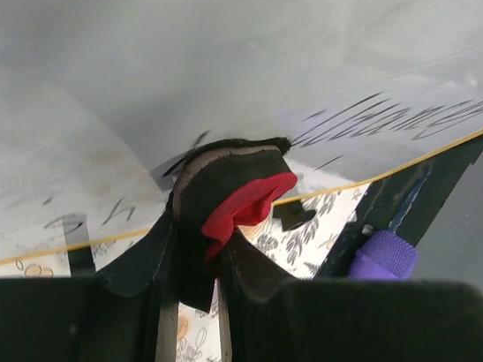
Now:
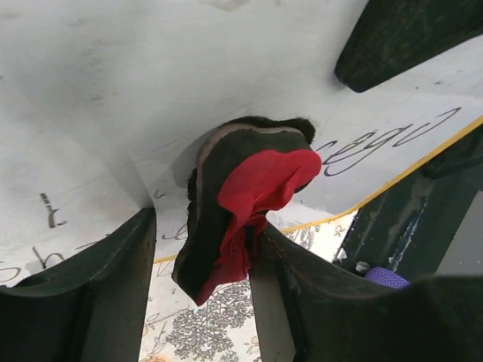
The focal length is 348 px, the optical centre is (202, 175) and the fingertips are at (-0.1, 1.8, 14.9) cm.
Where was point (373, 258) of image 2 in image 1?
[378, 221]
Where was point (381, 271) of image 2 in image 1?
[385, 233]
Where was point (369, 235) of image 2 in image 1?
[378, 200]
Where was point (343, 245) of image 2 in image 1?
[356, 208]
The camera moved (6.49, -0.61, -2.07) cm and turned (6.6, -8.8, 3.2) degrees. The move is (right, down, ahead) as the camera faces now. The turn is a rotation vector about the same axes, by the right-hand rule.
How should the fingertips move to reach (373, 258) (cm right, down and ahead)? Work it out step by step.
Same point in image 1: (378, 221)
Lens distortion: small
With the camera's turn undone = (378, 221) rotated by (-6.6, 8.8, -3.2) degrees = (460, 257)
Shift in x = 460 - 373 = 87 px
Pixels from centre = 460 - 202 = 258 px
Depth = (focal length * move right - pixels from centre * move ahead) / shift = (348 * 6.49 - 258 * (-2.07)) / 87 = (2258.52 - (-534.06)) / 87 = 2792.58 / 87 = 32.1 cm
Right of the camera ≈ 16.0 cm
Down from the camera ≈ 7.7 cm
From the fingertips = (right, down, depth) - fingertips = (16.0, 7.7, 32.1) - (-0.1, 1.8, 14.9) = (16.1, 5.9, 17.2) cm
Between the fingers? no
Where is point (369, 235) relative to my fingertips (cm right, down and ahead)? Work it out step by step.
Same point in image 1: (378, 200)
Lens distortion: small
With the camera's turn undone = (378, 200) rotated by (-6.6, 8.8, -3.2) degrees = (457, 233)
Shift in x = 457 - 369 = 88 px
Pixels from centre = 457 - 202 = 255 px
Depth = (focal length * move right - pixels from centre * move ahead) / shift = (348 * 6.49 - 255 * (-2.07)) / 88 = (2258.52 - (-527.85)) / 88 = 2786.37 / 88 = 31.7 cm
Right of the camera ≈ 15.4 cm
Down from the camera ≈ 5.5 cm
From the fingertips = (right, down, depth) - fingertips = (15.4, 5.5, 31.7) - (-0.1, 1.8, 14.9) = (15.5, 3.7, 16.8) cm
Between the fingers? no
